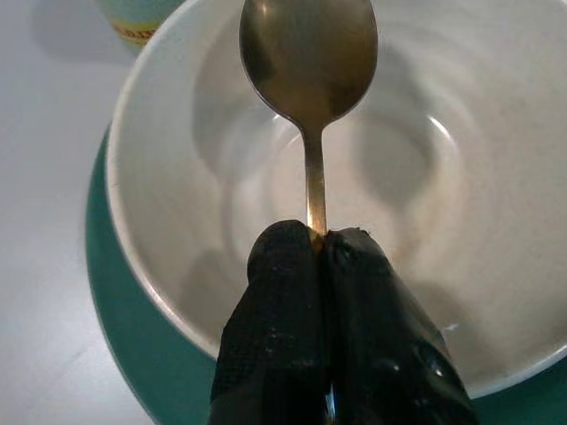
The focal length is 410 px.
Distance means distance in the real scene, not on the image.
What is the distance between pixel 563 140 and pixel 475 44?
4.4 centimetres

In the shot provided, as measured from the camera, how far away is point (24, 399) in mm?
158

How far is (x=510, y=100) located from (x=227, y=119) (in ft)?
0.34

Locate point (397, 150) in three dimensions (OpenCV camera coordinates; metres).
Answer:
(0.046, -0.025, 0.164)

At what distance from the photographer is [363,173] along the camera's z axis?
0.16 metres

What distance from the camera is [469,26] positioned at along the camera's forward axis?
0.464ft

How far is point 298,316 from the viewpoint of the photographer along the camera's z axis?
6.5cm

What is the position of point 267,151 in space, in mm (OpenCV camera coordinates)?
(-6, -25, 164)

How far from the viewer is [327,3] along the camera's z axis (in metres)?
0.11

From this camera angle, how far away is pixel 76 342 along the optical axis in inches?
6.41

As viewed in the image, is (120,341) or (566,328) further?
(120,341)

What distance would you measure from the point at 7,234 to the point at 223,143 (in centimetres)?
11.0

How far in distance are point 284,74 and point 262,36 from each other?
0.039ft

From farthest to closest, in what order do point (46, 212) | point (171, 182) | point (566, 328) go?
1. point (46, 212)
2. point (171, 182)
3. point (566, 328)

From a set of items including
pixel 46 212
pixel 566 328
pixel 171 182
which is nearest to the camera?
pixel 566 328

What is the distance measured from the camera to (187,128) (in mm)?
146

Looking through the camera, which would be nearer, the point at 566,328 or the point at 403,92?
the point at 566,328

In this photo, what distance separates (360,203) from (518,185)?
0.181 feet

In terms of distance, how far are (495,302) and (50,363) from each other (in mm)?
163

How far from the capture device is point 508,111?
145mm

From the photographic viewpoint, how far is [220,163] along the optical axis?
0.16m

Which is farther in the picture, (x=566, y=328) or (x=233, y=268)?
(x=233, y=268)

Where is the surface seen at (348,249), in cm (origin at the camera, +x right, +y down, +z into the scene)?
(1.2, 0.7, 7.9)
